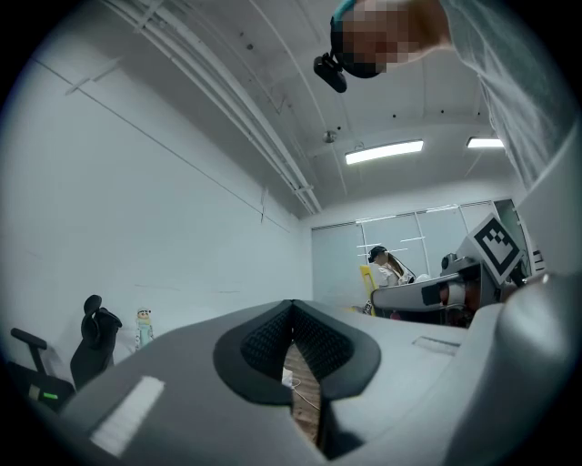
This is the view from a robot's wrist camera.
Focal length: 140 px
The spot at pixel column 312, row 220 has a depth from the camera of 3.16 m.
The spot at pixel column 386, row 148 has a depth from the camera of 1.51 m.
The spot at pixel column 211, row 206 has a depth from the camera of 1.26 m.
The spot at pixel column 409, row 197 has a depth from the camera of 2.31 m.
The spot at pixel column 342, row 263 has a depth from the camera of 2.53 m.
The spot at pixel column 306, row 268 has a depth from the camera of 2.79 m.
